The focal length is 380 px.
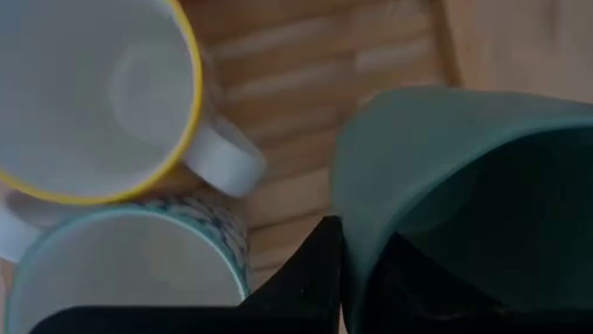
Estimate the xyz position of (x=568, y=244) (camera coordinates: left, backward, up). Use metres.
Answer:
(-0.093, -0.122, -0.027)

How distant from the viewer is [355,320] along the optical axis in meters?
0.083

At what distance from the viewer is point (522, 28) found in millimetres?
246

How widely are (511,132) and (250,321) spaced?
6.3 cm

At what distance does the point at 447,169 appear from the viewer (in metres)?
0.074

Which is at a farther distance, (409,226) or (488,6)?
(488,6)

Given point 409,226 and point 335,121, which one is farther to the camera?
point 335,121

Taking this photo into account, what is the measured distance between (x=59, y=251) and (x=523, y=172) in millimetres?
176

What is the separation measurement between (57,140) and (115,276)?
0.062m

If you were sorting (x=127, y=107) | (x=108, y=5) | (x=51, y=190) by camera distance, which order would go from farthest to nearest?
(x=127, y=107) > (x=108, y=5) > (x=51, y=190)

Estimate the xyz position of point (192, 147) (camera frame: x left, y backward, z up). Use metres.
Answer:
(0.038, -0.142, 0.007)

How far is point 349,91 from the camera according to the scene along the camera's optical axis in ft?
0.799

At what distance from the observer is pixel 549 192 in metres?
0.130

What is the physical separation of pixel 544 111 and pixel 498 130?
0.015m

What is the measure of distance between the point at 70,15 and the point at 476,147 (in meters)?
0.160

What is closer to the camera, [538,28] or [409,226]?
[409,226]

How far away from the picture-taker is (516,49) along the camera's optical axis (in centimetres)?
24.7

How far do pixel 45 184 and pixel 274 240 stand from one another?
0.462 feet

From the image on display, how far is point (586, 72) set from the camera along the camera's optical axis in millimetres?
251

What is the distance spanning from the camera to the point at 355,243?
88mm

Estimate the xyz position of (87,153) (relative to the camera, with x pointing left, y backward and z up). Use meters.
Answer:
(0.090, -0.168, 0.006)

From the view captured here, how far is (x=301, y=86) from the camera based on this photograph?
0.795 feet

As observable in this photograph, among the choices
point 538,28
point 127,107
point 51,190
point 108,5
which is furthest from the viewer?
point 538,28
